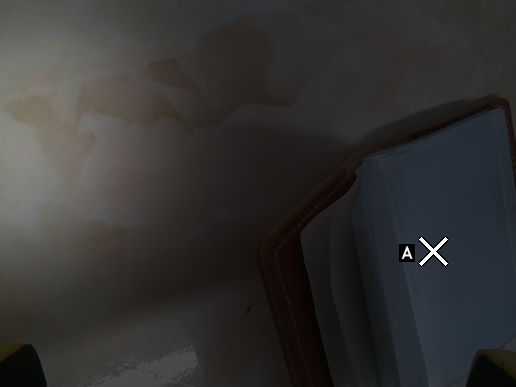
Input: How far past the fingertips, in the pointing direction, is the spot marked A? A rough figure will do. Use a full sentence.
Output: The gripper's remaining advance to be level with the spot marked A is 67 mm.
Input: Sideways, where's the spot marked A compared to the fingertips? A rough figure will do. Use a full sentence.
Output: The left-right offset of the spot marked A with respect to the end effector is 66 mm to the right.
